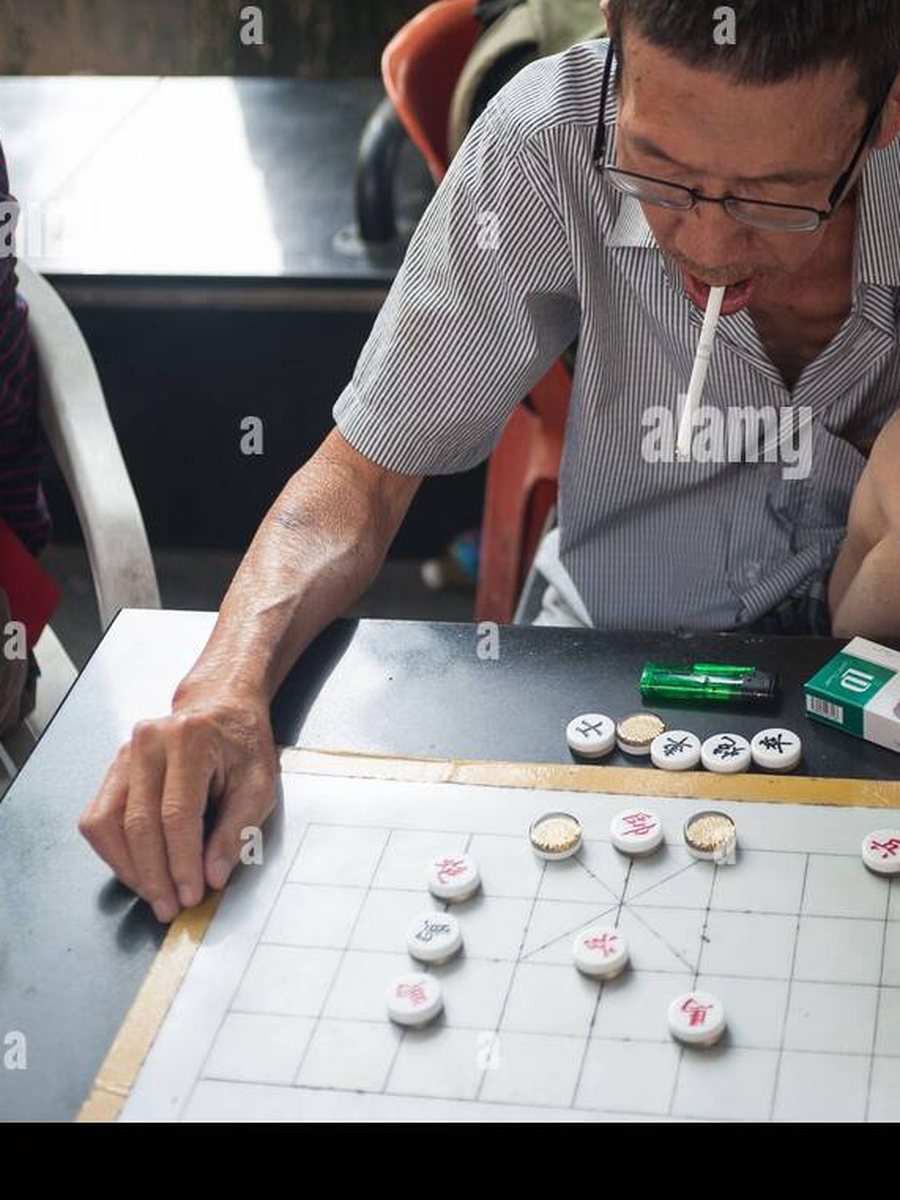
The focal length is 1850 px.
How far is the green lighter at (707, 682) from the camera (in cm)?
120.3
